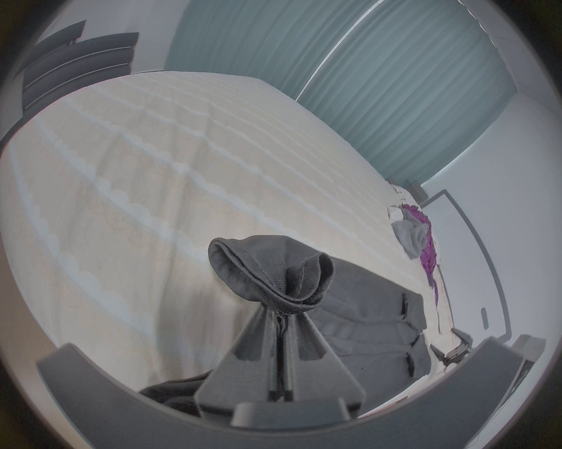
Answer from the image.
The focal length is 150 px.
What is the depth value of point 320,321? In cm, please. 14 centimeters
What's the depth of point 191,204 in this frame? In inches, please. 6 inches
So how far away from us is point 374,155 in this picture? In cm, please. 137 centimeters
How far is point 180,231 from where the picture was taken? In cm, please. 12 centimeters
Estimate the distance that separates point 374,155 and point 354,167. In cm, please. 107 centimeters
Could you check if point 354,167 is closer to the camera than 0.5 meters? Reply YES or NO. NO
